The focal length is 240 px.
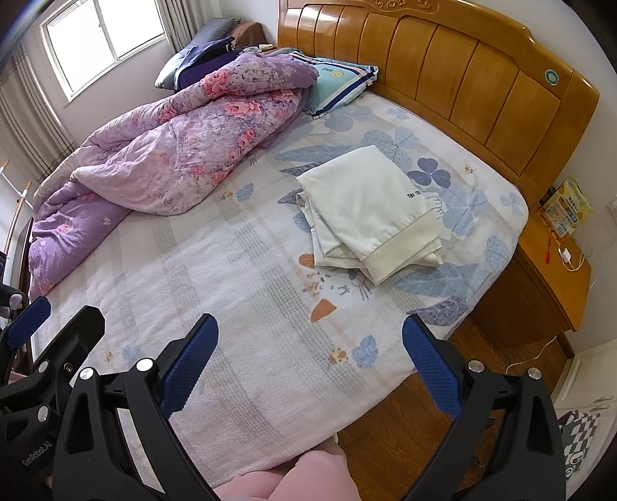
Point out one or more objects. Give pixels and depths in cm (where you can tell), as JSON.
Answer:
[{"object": "wood floor", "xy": [424, 424], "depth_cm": 75.4}, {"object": "wooden nightstand", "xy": [555, 278]}]

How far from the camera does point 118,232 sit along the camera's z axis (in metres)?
0.686

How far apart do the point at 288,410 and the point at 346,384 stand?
0.450ft

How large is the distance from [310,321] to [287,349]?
0.082 metres

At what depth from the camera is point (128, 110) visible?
179.5 cm

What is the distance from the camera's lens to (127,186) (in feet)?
2.088

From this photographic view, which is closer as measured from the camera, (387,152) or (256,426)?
(256,426)

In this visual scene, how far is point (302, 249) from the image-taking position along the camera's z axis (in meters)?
0.599

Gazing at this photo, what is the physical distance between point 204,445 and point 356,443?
68.6 centimetres

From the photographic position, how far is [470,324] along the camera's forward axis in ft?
3.244

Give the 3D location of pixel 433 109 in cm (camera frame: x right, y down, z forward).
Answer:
(50.8, -58.6, 73.7)

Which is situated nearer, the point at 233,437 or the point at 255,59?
the point at 233,437

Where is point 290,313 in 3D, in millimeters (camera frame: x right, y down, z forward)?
(-41, 136, 531)

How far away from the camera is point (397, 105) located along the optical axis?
0.856 meters

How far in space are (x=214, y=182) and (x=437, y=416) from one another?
4.272 ft

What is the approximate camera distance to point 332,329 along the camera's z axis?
50.7cm

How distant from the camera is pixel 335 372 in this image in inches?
18.20
